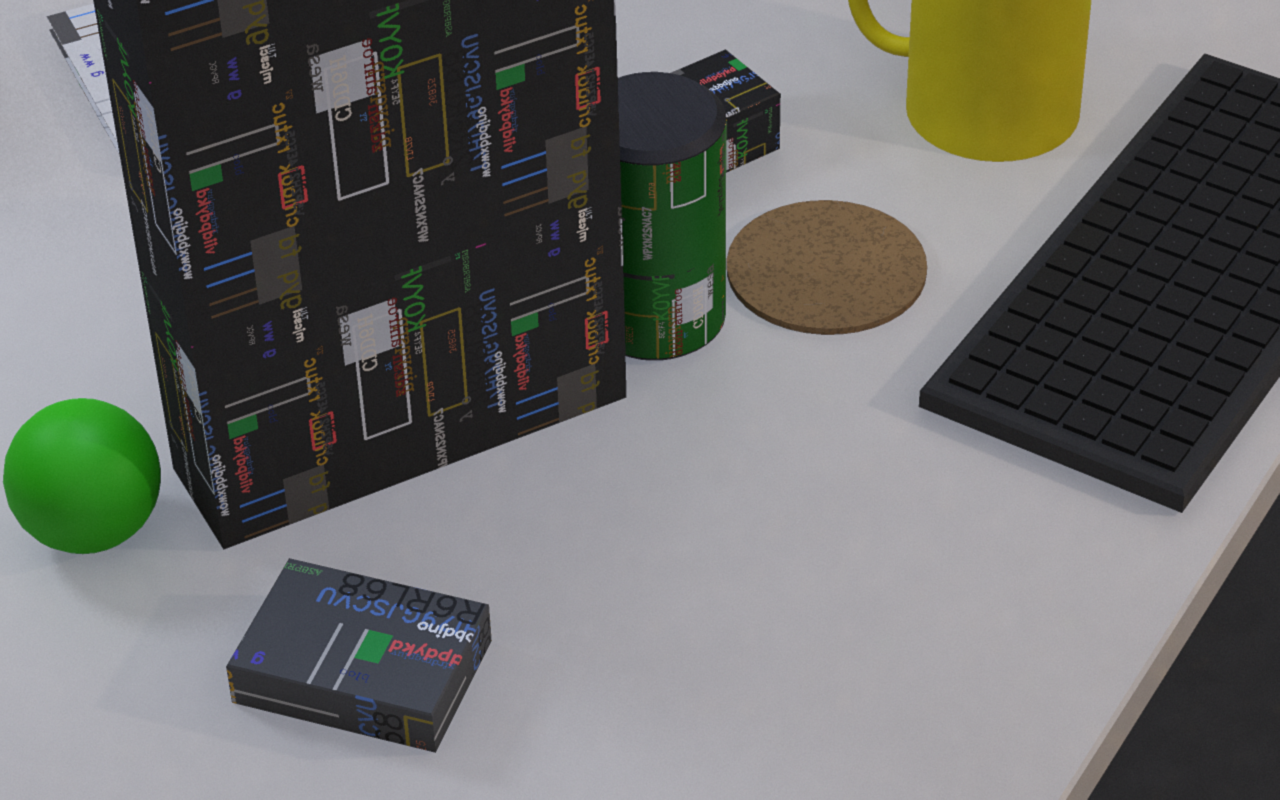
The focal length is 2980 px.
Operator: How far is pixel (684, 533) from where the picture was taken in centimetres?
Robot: About 129 centimetres.
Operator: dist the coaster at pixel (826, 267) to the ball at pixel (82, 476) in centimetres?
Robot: They're about 38 centimetres apart.
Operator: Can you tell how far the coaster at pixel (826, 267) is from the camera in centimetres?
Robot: Estimated at 142 centimetres.
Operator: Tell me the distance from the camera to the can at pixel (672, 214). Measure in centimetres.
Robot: The can at pixel (672, 214) sits about 131 centimetres away.
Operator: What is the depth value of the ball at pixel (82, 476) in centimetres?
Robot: 124 centimetres, roughly.
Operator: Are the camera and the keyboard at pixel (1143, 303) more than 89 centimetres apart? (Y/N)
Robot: Y
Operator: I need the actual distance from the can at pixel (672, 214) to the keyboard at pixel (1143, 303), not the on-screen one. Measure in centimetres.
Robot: Straight line: 23 centimetres.
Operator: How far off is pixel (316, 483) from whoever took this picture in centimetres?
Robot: The camera is 129 centimetres from pixel (316, 483).
